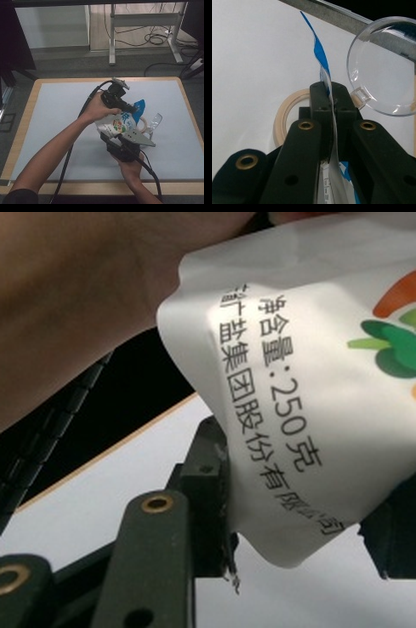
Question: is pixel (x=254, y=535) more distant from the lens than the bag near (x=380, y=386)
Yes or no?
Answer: Yes.

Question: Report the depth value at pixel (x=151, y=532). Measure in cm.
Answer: 6.5 cm.

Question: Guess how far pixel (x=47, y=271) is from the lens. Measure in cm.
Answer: 14.5 cm.

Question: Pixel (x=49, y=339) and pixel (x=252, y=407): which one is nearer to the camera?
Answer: Pixel (x=252, y=407).

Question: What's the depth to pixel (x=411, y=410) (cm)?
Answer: 6.2 cm.

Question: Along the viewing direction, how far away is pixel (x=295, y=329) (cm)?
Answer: 7.4 cm.

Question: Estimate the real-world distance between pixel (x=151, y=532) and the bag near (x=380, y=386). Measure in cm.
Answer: 4.8 cm.

